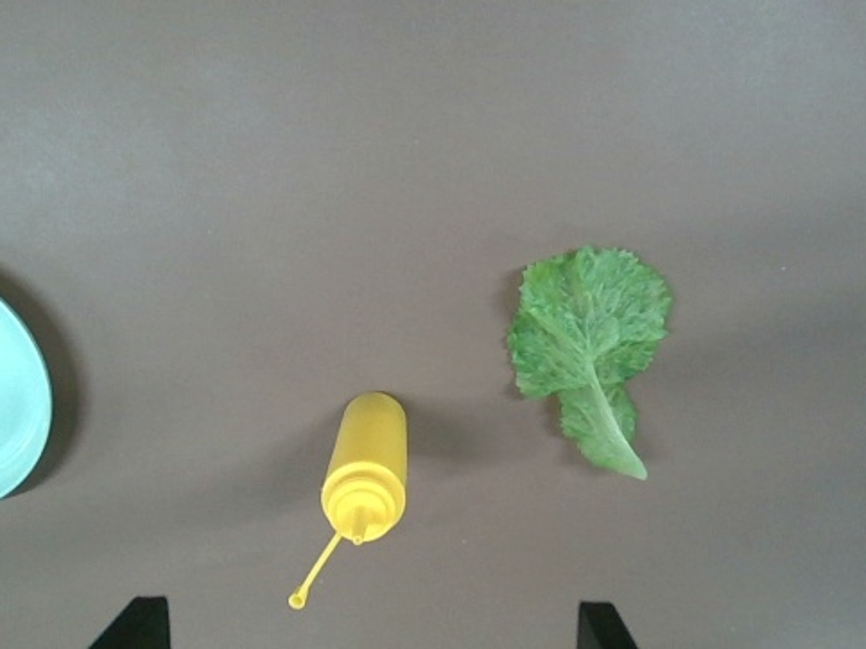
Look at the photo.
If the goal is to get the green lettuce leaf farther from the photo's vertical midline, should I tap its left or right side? Left.
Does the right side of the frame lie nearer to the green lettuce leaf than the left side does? Yes.
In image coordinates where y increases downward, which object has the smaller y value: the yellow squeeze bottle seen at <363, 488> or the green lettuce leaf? The green lettuce leaf.
